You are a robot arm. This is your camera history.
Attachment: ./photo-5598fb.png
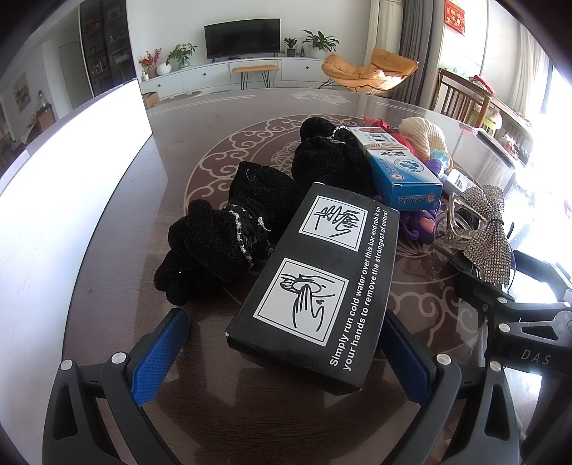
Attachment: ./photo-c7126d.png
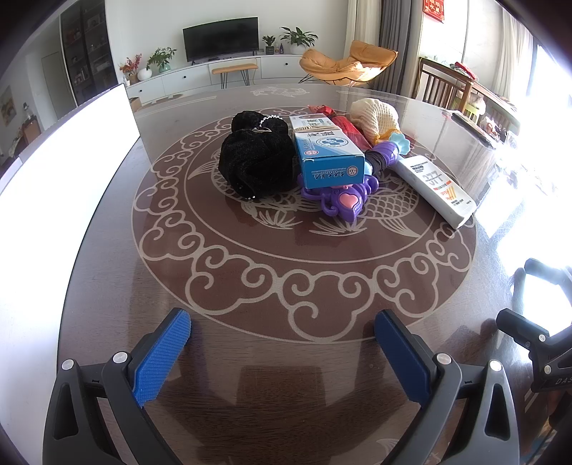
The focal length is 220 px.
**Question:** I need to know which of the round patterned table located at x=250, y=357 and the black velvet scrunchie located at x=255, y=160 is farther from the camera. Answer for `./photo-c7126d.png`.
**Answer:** the black velvet scrunchie

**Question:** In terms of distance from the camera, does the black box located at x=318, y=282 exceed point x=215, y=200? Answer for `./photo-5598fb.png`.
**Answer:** no

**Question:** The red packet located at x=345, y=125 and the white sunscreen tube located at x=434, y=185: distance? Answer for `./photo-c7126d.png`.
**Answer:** 113 mm

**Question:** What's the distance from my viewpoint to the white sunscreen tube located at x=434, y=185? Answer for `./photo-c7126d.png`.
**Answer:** 171 mm

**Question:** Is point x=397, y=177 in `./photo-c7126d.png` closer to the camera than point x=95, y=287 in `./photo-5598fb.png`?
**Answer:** no

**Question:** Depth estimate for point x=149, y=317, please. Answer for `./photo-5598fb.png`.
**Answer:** 115 mm

